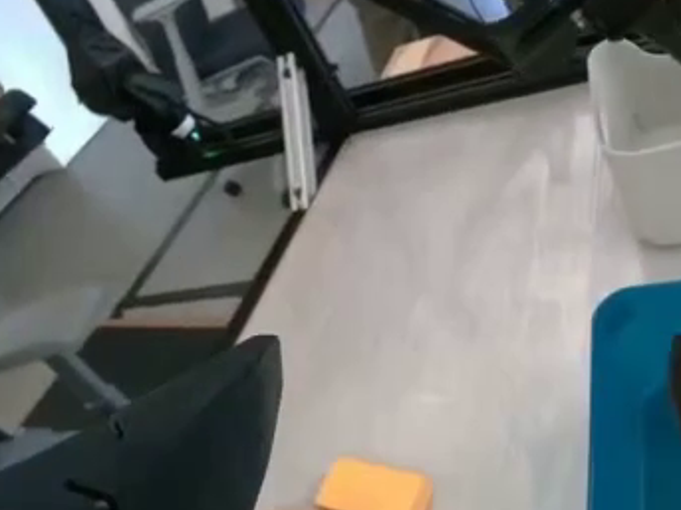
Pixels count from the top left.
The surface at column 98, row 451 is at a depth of 2.7 in.
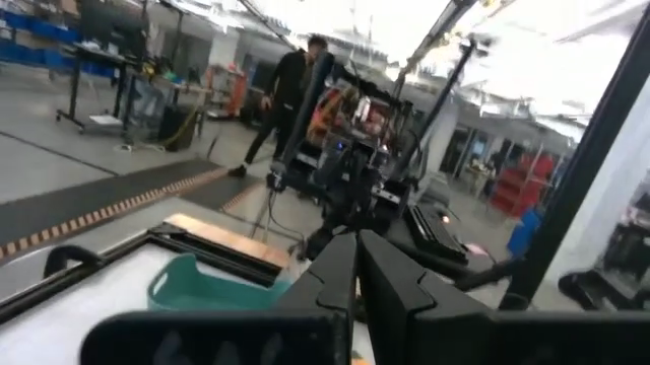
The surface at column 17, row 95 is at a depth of 167.3 in.
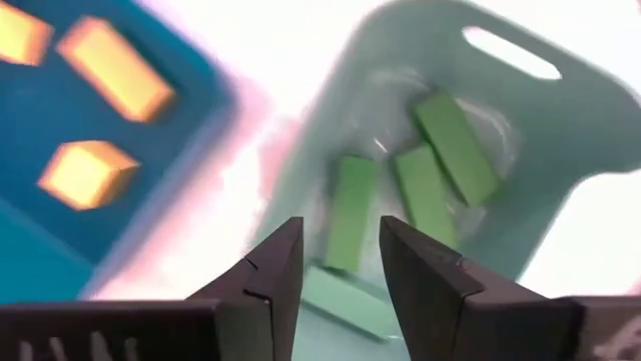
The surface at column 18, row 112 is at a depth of 8.8 in.
